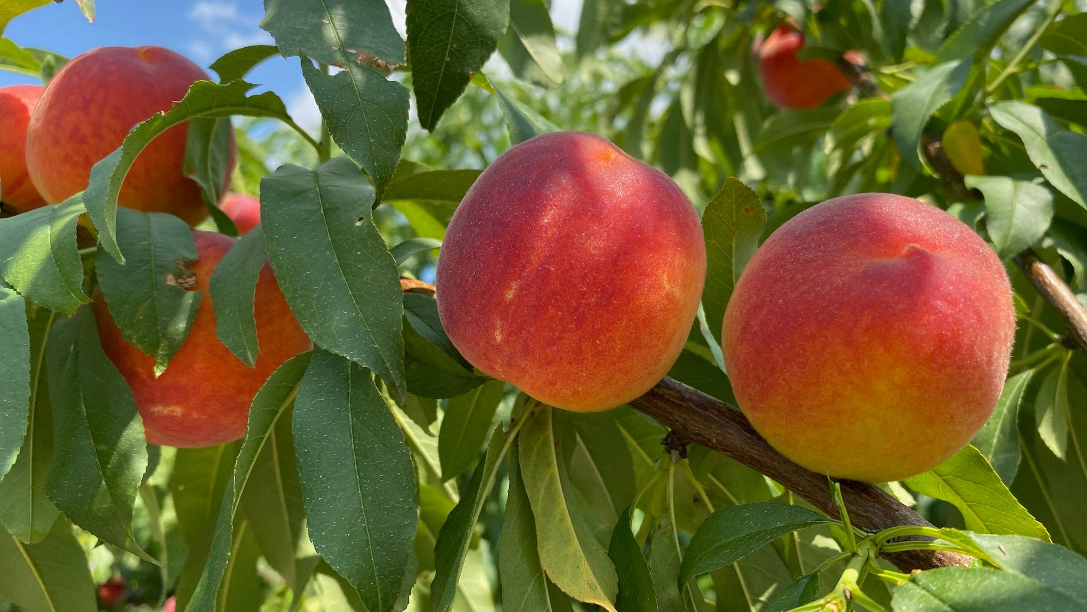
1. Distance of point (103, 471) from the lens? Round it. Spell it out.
thirteen inches
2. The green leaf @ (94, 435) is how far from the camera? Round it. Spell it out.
thirteen inches
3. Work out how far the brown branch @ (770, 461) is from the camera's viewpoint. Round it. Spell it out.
thirteen inches
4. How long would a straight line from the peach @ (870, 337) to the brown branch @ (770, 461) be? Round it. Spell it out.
two inches
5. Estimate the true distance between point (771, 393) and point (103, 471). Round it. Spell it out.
seven inches
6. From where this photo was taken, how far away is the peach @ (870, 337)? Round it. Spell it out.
eleven inches
